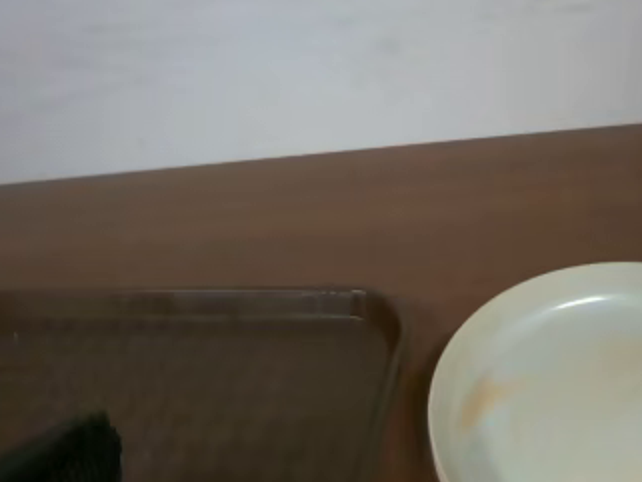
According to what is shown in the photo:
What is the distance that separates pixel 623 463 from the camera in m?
0.27

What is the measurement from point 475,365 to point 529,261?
0.392 feet

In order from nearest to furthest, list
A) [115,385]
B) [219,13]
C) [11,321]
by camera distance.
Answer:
[115,385], [11,321], [219,13]

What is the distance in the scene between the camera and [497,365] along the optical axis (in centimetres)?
32.6

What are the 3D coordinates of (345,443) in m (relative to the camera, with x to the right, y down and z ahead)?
(0.013, 0.098, 0.324)

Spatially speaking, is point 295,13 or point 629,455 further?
point 295,13

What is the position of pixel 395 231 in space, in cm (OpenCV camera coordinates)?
(5.7, -0.8, 48.7)

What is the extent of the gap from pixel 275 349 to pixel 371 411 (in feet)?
0.28

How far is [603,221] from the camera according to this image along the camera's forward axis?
1.427 feet

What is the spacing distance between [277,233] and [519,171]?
0.675 feet

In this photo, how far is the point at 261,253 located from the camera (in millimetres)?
506

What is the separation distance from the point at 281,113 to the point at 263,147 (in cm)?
4.2

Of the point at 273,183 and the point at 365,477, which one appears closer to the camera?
the point at 365,477

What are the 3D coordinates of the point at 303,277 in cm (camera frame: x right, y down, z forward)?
(-1.0, 2.5, 46.4)

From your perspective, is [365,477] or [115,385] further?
[115,385]

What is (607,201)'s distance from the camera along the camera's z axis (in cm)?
45.4

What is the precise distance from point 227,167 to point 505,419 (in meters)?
0.43

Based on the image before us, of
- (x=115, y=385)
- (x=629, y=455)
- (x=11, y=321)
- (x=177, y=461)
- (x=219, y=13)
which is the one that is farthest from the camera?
(x=219, y=13)

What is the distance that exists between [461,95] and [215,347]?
32.4 cm

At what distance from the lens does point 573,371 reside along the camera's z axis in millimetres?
313

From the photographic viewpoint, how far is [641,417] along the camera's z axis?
0.931 ft

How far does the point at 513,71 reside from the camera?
1.833ft

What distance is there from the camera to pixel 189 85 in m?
0.64
